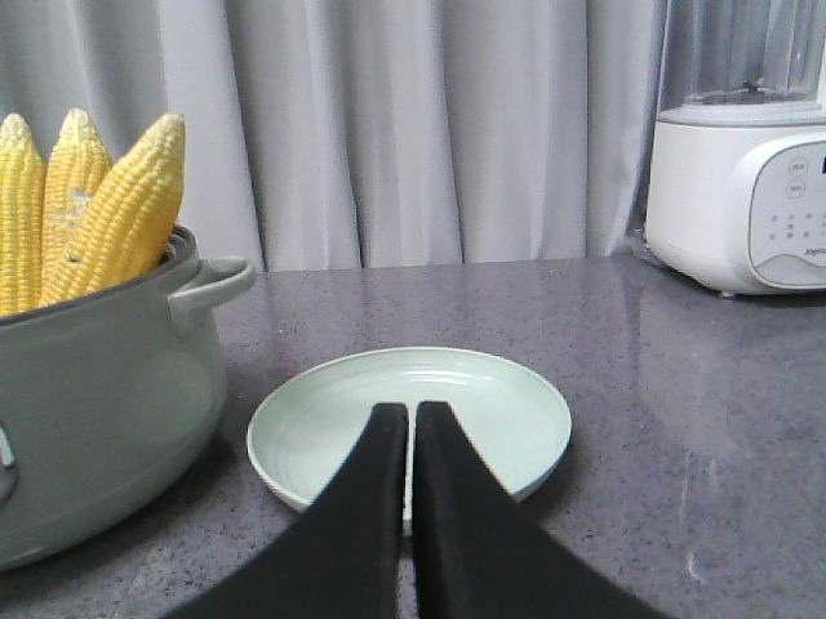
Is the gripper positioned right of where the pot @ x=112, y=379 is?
yep
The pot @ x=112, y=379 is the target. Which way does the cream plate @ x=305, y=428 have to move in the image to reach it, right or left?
left
